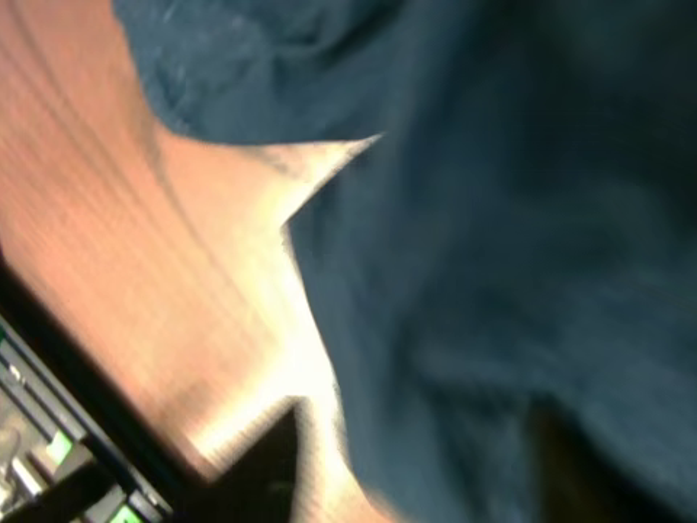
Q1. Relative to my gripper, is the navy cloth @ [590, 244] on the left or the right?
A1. right

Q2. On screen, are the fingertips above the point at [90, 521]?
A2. yes

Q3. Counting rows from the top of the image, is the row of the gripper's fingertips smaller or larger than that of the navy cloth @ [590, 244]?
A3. larger

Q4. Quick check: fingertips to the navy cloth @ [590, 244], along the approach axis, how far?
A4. 3.2 in

